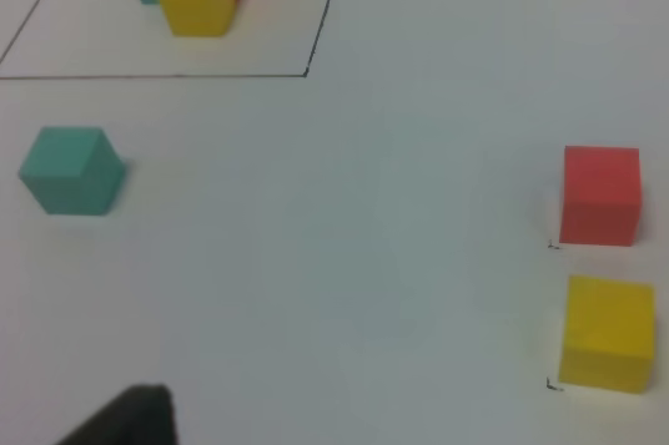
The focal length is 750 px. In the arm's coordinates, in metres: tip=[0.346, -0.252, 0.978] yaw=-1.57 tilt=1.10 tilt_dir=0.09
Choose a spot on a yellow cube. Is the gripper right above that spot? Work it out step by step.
Yellow cube: pixel (608, 333)
Spot straight below the gripper: below the picture
Error right in the picture ≈ 0.056 m
Error up in the picture ≈ 0.118 m
Picture right, in the arm's axes = (cos(yaw), sin(yaw)) = (cos(-1.57), sin(-1.57)) = (0.001, -1.000)
Picture up, in the arm's axes = (-sin(yaw), cos(yaw)) = (1.000, 0.001)
Move = error right * picture right + error up * picture up = 0.056 * (0.001, -1.000) + 0.118 * (1.000, 0.001) = (0.118, -0.056) m
Target = tip + move = (0.346, -0.252) + (0.118, -0.056) = (0.464, -0.308) m
Length of the move = sqrt(0.118^2 + (-0.056)^2) = 0.131 m
Lined up (within 0.02 m)? 0.131 >= 0.02, so no
